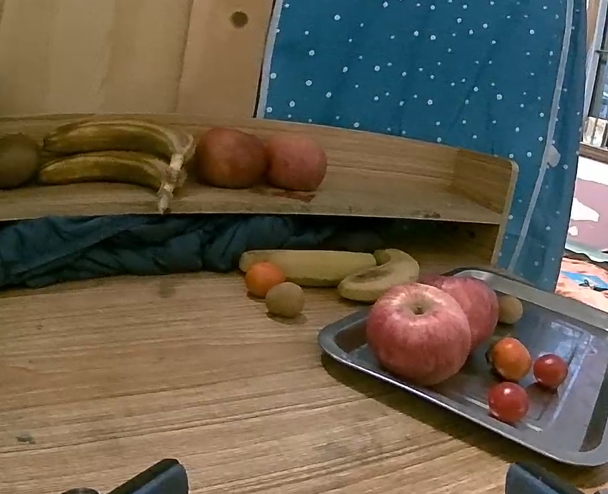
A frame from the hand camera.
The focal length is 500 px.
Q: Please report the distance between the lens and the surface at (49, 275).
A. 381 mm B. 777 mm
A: A
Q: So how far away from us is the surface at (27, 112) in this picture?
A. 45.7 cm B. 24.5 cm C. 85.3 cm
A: A
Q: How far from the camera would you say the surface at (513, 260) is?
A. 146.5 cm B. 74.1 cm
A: B
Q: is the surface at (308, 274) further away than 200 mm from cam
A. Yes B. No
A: A
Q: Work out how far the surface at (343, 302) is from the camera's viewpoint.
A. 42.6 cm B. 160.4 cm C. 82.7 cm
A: A
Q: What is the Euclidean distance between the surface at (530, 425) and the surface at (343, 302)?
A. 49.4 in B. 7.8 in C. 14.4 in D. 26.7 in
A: B
